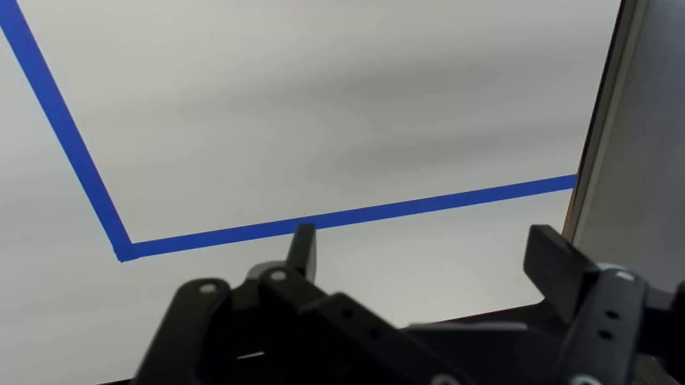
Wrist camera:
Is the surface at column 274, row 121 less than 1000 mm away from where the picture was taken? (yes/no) yes
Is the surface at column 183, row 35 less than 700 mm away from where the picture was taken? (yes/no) yes
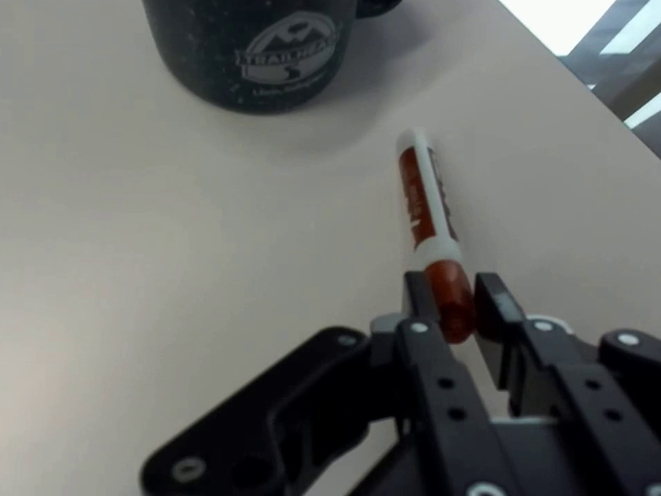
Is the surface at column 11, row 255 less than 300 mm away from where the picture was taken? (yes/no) yes
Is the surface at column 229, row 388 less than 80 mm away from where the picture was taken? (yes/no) no
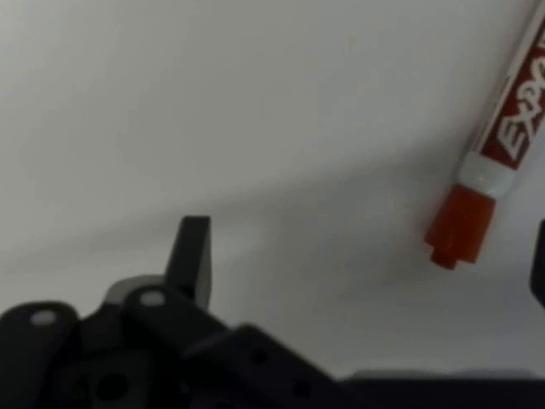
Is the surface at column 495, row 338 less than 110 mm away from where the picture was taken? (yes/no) no
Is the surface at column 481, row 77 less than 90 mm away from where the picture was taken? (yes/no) no
